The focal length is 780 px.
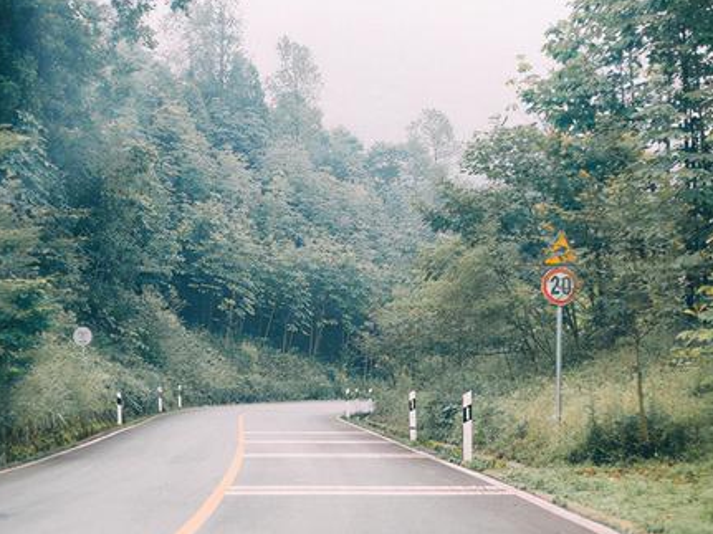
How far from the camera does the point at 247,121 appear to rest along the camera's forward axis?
7771 cm

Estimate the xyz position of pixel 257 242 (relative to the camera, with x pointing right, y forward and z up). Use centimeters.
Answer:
(-801, 6282, 199)

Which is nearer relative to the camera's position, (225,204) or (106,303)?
(106,303)

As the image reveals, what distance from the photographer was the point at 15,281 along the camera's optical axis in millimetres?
13923

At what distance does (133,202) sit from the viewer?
109 ft

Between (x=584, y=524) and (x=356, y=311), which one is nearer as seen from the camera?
(x=584, y=524)

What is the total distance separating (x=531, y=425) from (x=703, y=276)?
205 inches

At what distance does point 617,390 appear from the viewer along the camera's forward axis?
42.7ft

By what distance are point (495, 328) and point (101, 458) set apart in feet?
33.9

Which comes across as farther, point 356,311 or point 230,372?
point 356,311

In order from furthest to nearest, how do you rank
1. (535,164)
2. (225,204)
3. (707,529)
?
(225,204), (535,164), (707,529)

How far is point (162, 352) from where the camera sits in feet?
134

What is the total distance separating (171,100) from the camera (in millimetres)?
64331

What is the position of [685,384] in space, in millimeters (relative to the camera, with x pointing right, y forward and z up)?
(5456, 13139, -1954)

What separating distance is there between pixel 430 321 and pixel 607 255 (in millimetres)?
6051

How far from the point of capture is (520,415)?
1377 centimetres

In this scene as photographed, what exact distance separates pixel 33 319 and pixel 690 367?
11.9 metres

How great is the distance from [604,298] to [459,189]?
515 cm

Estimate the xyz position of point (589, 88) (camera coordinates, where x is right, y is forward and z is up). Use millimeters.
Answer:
(5596, 19178, 4288)

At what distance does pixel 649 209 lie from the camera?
12.9 metres

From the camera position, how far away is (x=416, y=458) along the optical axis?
13480 millimetres

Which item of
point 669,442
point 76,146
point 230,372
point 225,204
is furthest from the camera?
point 225,204

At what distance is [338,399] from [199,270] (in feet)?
48.0
